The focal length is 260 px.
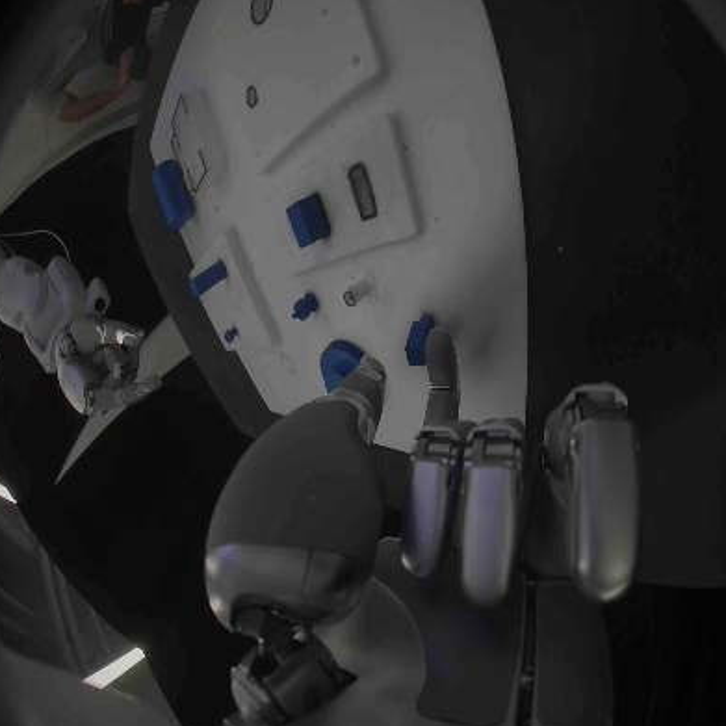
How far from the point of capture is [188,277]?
1.212 feet

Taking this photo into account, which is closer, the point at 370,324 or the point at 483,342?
the point at 483,342

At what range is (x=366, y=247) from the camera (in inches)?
5.61

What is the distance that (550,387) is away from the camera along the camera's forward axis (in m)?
0.12

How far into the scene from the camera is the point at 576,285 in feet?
0.30

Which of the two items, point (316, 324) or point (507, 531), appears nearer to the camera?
point (507, 531)

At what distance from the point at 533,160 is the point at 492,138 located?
20 millimetres

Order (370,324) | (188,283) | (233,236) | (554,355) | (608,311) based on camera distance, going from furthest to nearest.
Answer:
(188,283) → (233,236) → (370,324) → (554,355) → (608,311)

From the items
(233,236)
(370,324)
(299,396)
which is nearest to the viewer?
(370,324)

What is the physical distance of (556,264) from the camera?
0.10 m

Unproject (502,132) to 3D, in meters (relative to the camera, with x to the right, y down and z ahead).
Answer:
(0.055, -0.080, 0.080)

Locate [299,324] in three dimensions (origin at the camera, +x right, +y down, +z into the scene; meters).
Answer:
(-0.060, -0.030, 0.237)

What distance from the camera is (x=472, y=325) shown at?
13.5 cm

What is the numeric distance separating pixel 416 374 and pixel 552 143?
142 millimetres

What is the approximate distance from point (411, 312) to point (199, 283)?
0.20 meters

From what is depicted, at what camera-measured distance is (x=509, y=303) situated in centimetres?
11.5

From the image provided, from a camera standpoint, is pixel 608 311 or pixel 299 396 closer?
pixel 608 311

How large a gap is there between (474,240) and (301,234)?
95 millimetres

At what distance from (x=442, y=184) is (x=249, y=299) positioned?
8.03 inches

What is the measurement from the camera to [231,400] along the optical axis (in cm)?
57.8

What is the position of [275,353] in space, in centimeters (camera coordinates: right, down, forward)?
(-10.6, -1.0, 29.9)

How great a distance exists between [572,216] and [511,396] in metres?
0.09

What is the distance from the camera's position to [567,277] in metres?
0.10
